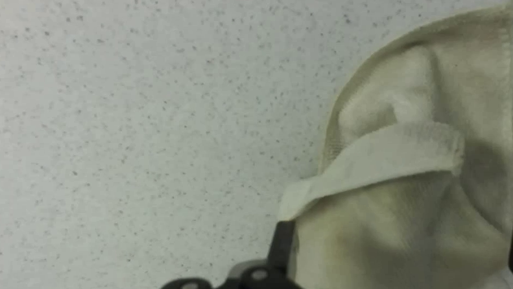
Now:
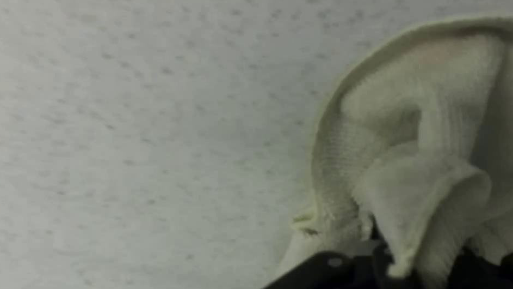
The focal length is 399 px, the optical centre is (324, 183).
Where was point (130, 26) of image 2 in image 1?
[279, 136]
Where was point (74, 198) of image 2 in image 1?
[230, 240]
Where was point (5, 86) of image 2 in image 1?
[202, 174]
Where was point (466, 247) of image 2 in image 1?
on the gripper
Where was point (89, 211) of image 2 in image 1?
[238, 248]
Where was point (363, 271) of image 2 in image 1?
on the gripper
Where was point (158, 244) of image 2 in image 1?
hidden
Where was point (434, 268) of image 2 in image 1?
on the gripper
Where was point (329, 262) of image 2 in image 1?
on the gripper
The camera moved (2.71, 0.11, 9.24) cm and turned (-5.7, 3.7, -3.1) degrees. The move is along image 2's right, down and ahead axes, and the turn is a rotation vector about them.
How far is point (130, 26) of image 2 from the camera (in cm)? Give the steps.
Same point in image 1: (279, 136)
Lens distortion: small
Corrected for the turn = (279, 136) rotated by (5.7, -3.7, 3.1) degrees = (255, 91)
Shift in x = 255 - 130 = 125 px
Pixels from centre = 255 - 324 = -69 px
Depth = (focal length * move right - pixels from centre * move ahead) / shift = (399 * 2.71 - (-69) * 9.24) / 125 = (1081.29 - (-637.56)) / 125 = 1718.85 / 125 = 13.8 cm
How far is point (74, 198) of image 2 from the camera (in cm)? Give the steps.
Same point in image 1: (230, 240)
Lens distortion: small
Corrected for the turn = (230, 240) rotated by (5.7, -3.7, 3.1) degrees = (201, 195)
Shift in x = 201 - 74 = 127 px
Pixels from centre = 201 - 324 = -123 px
Depth = (focal length * move right - pixels from centre * move ahead) / shift = (399 * 2.71 - (-123) * 9.24) / 127 = (1081.29 - (-1136.52)) / 127 = 2217.81 / 127 = 17.5 cm
